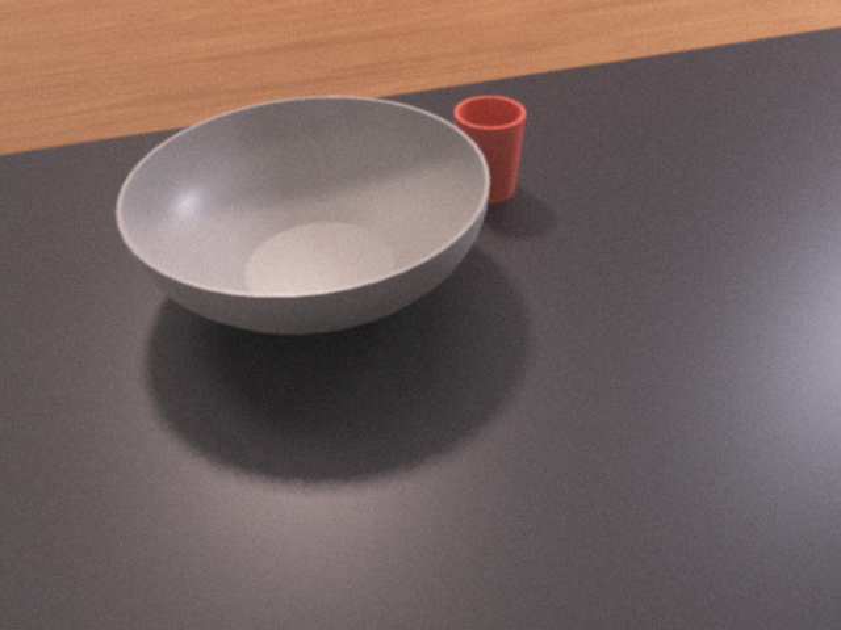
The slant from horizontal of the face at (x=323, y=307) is 82°.
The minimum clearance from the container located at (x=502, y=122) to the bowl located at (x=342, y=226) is 0.013 meters.
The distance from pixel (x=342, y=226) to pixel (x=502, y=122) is 0.095 meters.
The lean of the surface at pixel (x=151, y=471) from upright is 90°.
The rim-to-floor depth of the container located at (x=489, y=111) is 0.039 meters.
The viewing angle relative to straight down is 47°.
